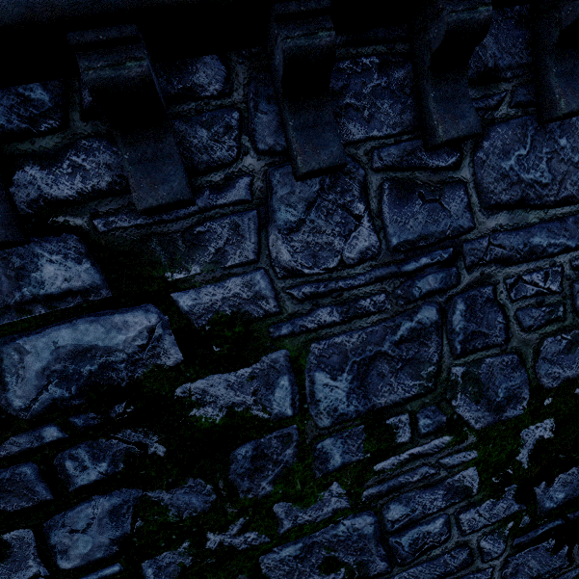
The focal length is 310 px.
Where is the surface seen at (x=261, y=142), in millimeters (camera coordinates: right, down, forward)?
(-184, -974, 2029)

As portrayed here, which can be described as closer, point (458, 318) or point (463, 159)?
point (463, 159)

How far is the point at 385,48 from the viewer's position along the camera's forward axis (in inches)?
81.7

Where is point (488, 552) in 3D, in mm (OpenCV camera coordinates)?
(2026, 2669, 3137)

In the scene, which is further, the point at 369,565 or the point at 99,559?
the point at 369,565

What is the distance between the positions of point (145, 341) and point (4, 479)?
1312 millimetres

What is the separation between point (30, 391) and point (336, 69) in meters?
2.92

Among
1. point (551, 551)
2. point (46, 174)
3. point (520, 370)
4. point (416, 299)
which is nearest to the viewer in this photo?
point (46, 174)

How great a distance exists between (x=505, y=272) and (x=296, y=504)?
2.62 m

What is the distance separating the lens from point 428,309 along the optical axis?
2.50 m

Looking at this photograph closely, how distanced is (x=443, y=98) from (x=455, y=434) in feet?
8.99

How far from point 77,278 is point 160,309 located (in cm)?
53

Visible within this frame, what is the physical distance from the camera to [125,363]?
2115 mm

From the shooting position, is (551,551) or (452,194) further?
(551,551)

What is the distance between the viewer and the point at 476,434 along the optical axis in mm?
2830

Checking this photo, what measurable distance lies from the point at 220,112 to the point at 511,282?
2.64 m

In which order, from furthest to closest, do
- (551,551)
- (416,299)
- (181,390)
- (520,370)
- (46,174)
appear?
(551,551), (520,370), (416,299), (181,390), (46,174)

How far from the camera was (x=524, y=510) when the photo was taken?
3.13 metres

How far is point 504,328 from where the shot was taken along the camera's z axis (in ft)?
8.79

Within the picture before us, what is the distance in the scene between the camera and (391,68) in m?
2.10

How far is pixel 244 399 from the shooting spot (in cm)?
233

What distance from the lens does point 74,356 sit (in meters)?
2.04

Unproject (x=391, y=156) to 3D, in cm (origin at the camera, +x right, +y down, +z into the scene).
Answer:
(74, -96, 221)
